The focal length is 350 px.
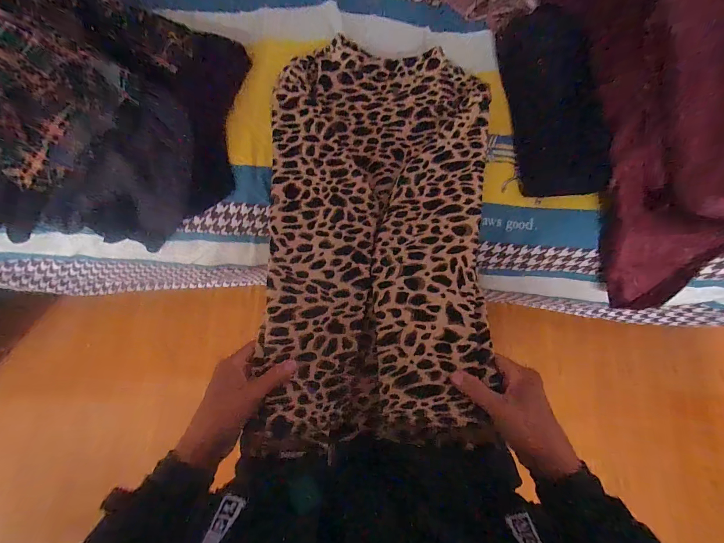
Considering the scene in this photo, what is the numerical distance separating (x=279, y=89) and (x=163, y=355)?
3.223 ft

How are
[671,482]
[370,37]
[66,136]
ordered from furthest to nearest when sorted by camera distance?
1. [671,482]
2. [370,37]
3. [66,136]

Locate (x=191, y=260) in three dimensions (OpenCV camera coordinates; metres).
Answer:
(-0.303, -0.020, 0.619)

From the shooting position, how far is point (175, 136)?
0.512 m

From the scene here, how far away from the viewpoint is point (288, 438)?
39.7 centimetres

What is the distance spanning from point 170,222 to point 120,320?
27.84 inches

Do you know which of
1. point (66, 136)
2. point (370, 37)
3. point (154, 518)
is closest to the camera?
point (154, 518)

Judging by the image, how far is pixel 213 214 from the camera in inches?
21.82

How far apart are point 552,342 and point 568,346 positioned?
0.131 ft

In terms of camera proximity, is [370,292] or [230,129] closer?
[370,292]

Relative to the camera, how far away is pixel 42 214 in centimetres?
51.5

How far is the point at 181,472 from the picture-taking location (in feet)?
1.191

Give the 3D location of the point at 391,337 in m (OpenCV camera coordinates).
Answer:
(0.037, 0.083, 0.437)

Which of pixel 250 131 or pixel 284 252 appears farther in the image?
pixel 250 131

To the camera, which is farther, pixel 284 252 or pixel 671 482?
pixel 671 482

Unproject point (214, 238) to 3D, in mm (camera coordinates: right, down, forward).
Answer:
(-245, -55, 579)

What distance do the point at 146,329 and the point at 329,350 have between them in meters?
0.913

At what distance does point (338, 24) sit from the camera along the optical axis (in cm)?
57.3

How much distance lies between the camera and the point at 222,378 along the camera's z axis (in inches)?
15.94

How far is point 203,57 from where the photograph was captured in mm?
555

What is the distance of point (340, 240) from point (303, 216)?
6.4 cm

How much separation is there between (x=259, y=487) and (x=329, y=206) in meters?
0.354

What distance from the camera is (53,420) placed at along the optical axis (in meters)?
1.058
